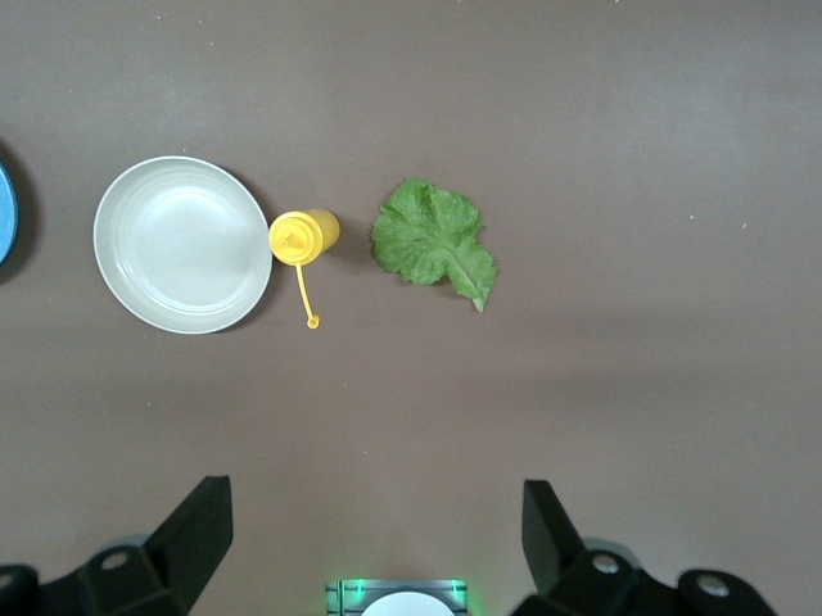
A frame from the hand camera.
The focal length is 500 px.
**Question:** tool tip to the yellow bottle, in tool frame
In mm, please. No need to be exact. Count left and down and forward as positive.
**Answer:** 83, -91, 272

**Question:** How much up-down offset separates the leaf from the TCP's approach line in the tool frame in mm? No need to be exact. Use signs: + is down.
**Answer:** -109

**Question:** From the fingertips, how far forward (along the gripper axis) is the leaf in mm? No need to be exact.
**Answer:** 412

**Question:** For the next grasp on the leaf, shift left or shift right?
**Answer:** right

